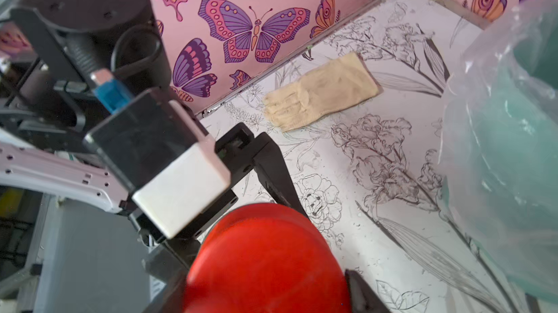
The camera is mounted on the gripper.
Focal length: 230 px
1. Which is at less depth: the teal bin at column 525, row 168 or the beige cloth at column 321, row 91?
The teal bin
2. Longest visible extent of the beige cloth at column 321, row 91? In cm, please.
25.0 cm
